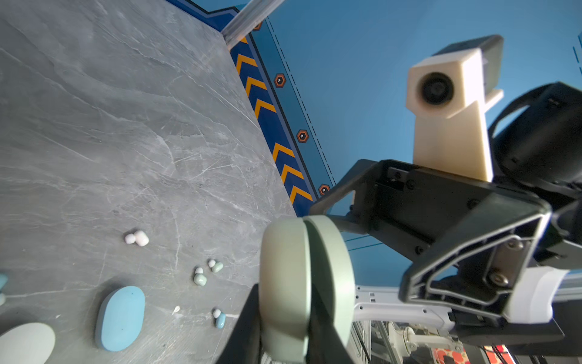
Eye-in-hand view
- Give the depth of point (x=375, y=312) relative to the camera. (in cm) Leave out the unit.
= 38.9
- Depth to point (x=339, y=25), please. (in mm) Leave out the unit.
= 610
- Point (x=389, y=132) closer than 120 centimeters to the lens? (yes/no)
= yes
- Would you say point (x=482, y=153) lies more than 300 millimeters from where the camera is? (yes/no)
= no
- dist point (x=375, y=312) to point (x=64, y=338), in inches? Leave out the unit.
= 17.5
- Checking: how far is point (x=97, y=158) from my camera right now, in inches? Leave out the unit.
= 10.9
